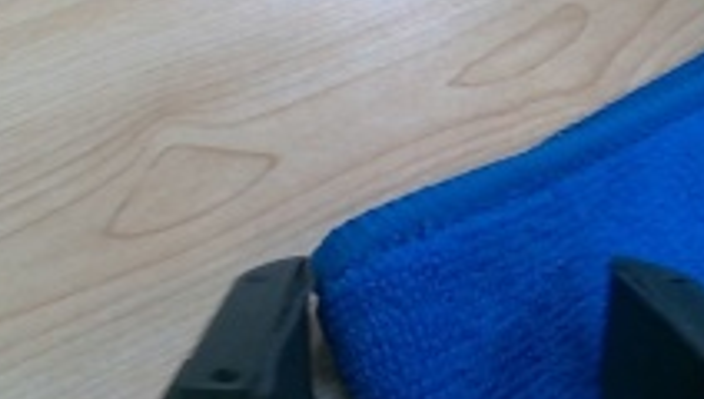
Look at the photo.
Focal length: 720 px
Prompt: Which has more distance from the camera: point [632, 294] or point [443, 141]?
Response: point [443, 141]

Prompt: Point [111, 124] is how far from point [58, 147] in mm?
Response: 10 mm

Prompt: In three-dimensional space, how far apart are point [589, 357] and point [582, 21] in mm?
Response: 83 mm

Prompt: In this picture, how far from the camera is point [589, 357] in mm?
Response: 95 mm

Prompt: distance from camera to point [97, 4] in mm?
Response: 150 mm

